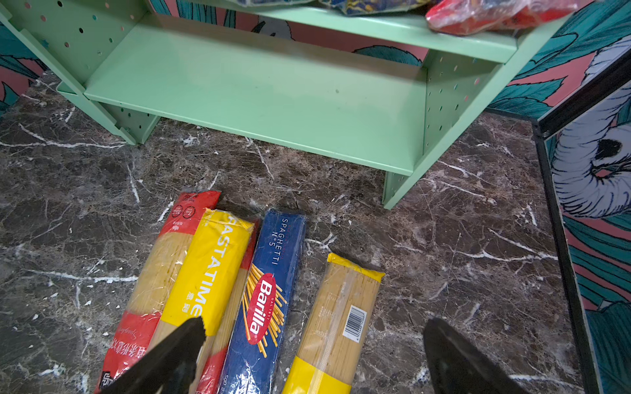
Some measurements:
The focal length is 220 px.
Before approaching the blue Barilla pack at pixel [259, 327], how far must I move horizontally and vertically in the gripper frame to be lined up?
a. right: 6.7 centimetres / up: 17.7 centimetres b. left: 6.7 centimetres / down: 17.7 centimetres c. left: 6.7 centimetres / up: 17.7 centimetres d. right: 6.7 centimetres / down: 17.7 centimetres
b.
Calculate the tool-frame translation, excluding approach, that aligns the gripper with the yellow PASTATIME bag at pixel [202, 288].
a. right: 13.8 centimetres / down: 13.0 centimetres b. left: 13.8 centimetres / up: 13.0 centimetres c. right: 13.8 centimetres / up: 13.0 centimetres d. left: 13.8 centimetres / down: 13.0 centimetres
d.
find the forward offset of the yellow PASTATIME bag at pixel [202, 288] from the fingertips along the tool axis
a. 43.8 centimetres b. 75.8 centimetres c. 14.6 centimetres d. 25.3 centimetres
c.
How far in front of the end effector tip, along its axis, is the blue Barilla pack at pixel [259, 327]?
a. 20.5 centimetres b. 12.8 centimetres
b.
